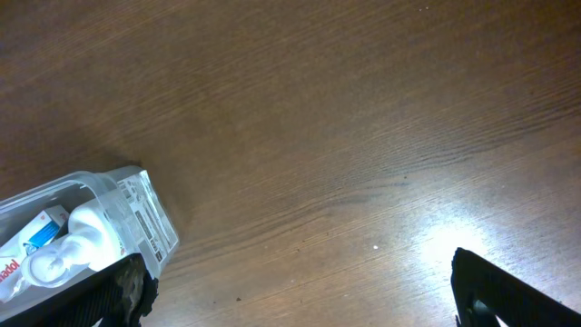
Estimate how much forward motion is left before the fingertips come level with the white bottle.
11.9 cm
The white bottle is on the left or the right of the end effector?
left
